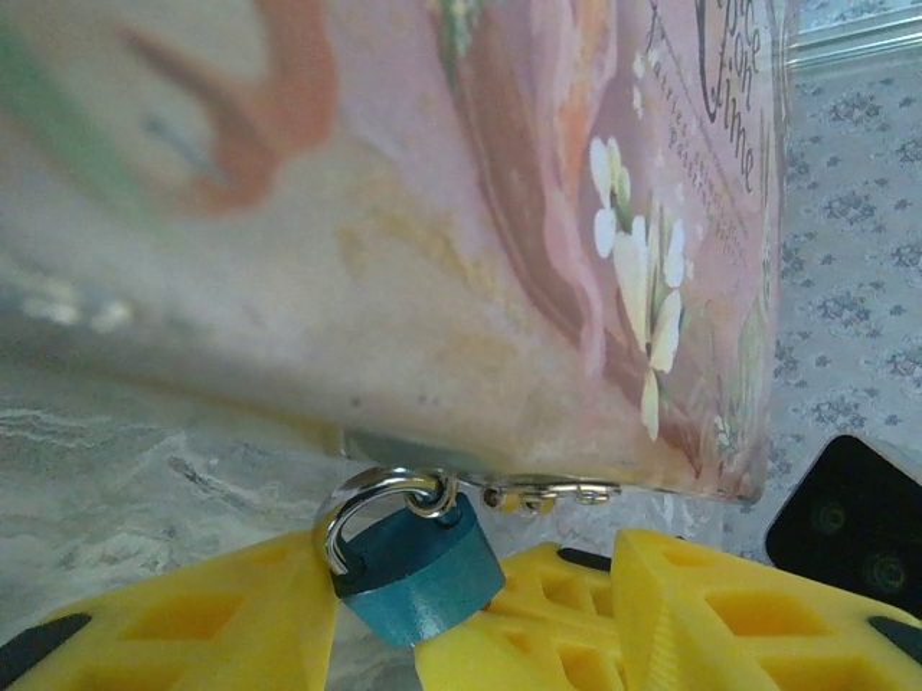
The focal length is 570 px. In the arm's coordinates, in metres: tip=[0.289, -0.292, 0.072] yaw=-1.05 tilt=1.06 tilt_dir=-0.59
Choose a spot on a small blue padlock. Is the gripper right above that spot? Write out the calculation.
Small blue padlock: pixel (418, 567)
Going straight down, the gripper lands at: (444, 550)
Error right in the picture ≈ -0.006 m
Error up in the picture ≈ -0.001 m
Picture right, in the arm's axes = (cos(yaw), sin(yaw)) = (cos(-1.05), sin(-1.05)) = (0.498, -0.867)
Picture up, in the arm's axes = (-sin(yaw), cos(yaw)) = (0.867, 0.498)
Move = error right · picture right + error up · picture up = -0.006 · (0.498, -0.867) + (-0.001) · (0.867, 0.498) = (-0.004, 0.005) m
Target = tip + move = (0.289, -0.292) + (-0.004, 0.005) = (0.285, -0.287) m
Length of the move = √((-0.004)² + 0.005²) = 0.006 m
Lined up (within 0.02 m)? 0.006 < 0.02, so yes
